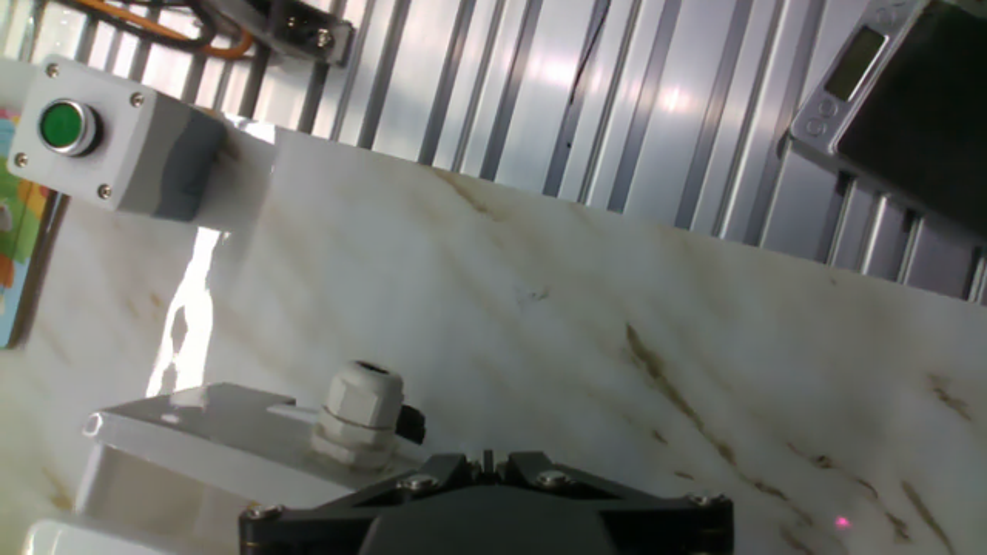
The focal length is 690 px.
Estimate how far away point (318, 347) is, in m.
0.434
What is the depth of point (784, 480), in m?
0.396
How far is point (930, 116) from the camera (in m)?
0.382
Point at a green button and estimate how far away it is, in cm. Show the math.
Position in the image: (59, 117)
Edge pixels: (61, 104), (61, 147)
Size in pixels = 147 - 104 = 43 px
True size ≈ 2.3 cm
Depth = focal length × true size / size in pixels = 690 × 2.3 / 43 = 36.9 cm
